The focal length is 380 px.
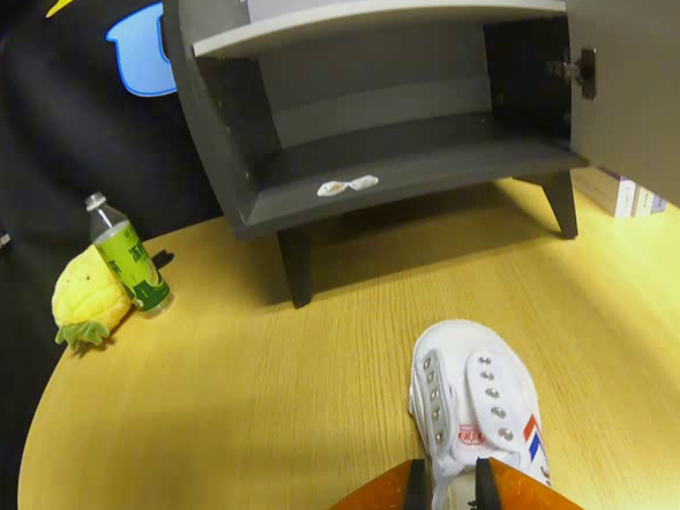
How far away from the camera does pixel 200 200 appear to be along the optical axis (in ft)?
2.46

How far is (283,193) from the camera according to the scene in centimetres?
38.2

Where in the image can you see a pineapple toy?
(87,306)

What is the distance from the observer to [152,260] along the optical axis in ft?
2.23

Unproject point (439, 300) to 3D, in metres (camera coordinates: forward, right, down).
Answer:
(0.360, 0.097, 0.051)

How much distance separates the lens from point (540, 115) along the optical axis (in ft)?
1.26

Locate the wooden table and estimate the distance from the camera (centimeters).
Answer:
(219,429), 29.8 centimeters

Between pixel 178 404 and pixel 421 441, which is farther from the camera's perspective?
pixel 178 404

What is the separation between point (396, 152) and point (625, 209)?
309 mm

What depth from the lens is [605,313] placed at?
10.92 inches

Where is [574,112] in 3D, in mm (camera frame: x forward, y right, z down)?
(294, 211, -171)

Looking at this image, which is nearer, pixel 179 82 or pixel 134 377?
pixel 179 82

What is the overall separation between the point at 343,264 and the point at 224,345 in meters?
0.18

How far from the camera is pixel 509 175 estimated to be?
0.32 metres

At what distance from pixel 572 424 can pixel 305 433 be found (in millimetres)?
207

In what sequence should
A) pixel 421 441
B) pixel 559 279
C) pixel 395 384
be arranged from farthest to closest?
1. pixel 559 279
2. pixel 395 384
3. pixel 421 441

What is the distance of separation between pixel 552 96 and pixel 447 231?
0.23 m

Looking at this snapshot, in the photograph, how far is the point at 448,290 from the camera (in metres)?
0.37

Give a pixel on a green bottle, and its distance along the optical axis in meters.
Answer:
(129, 257), 0.452 meters

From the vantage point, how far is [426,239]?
0.47 metres
